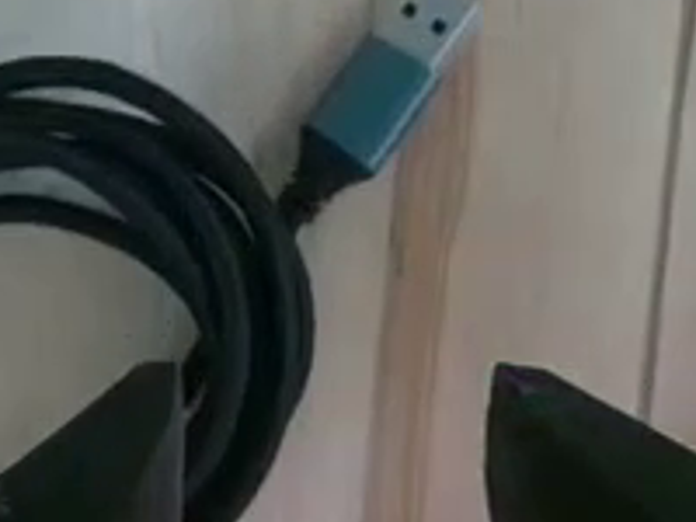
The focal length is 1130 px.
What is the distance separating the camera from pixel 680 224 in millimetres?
189

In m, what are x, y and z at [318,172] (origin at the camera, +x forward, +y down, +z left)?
(0.174, -0.014, 0.005)

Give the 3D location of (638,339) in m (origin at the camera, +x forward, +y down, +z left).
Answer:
(0.190, 0.013, -0.047)

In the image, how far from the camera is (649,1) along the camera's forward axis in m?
0.18

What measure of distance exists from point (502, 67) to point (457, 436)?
60mm

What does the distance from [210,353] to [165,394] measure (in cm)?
7.1

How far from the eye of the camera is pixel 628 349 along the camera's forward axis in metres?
0.19

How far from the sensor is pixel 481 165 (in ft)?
0.60

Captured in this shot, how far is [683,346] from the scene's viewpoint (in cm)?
19.2

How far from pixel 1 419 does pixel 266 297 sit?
1.90 inches

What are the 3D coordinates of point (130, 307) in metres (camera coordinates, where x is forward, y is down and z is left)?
(0.179, 0.007, 0.035)

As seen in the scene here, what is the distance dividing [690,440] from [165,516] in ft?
0.41

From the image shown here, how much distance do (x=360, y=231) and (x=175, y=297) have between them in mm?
31

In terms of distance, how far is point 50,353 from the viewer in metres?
0.18

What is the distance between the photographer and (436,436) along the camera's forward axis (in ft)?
0.62

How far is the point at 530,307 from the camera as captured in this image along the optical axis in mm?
187

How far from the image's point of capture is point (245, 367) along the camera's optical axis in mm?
166
